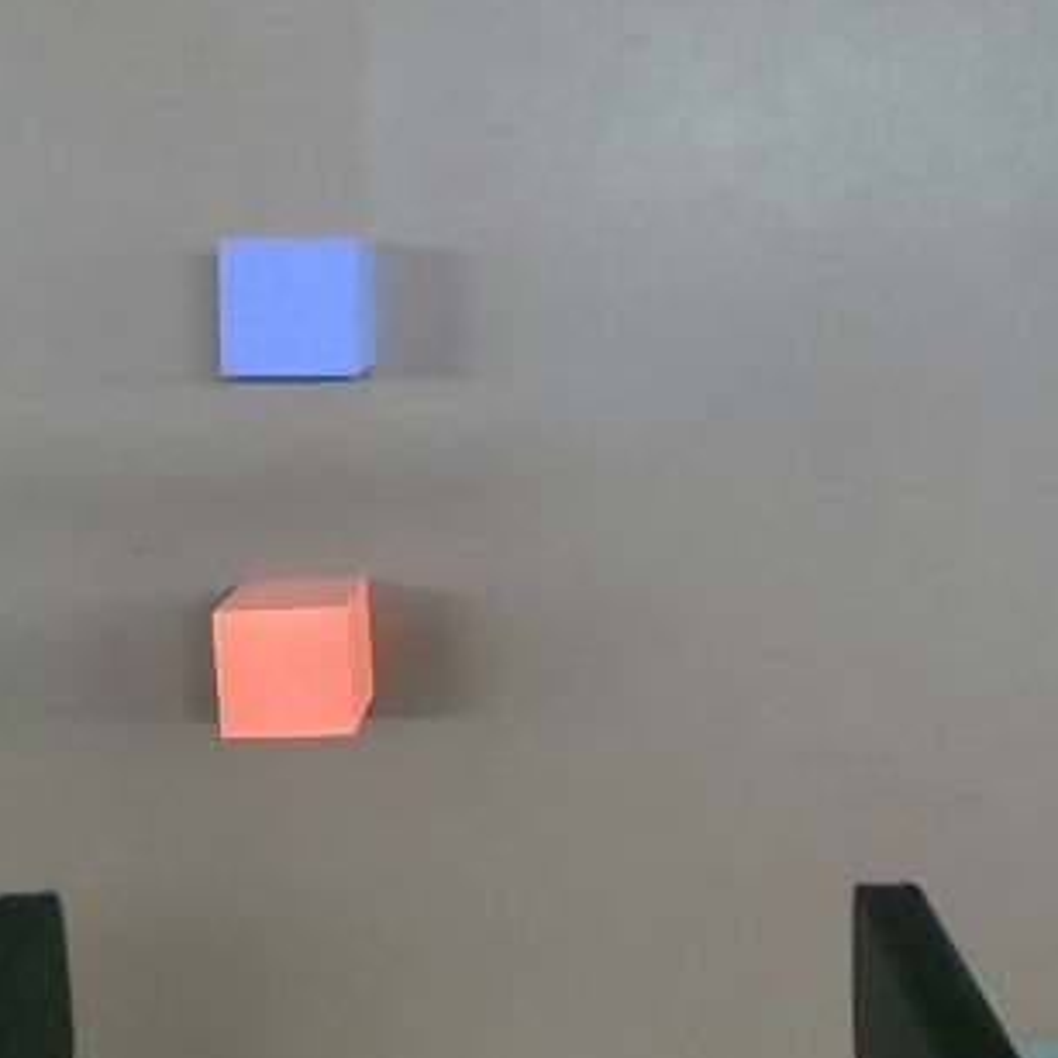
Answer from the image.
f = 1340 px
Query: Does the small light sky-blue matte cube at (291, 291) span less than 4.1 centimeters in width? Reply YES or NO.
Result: NO.
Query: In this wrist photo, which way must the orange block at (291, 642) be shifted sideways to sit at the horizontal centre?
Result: right
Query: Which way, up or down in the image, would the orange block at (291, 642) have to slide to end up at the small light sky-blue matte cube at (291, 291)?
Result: up
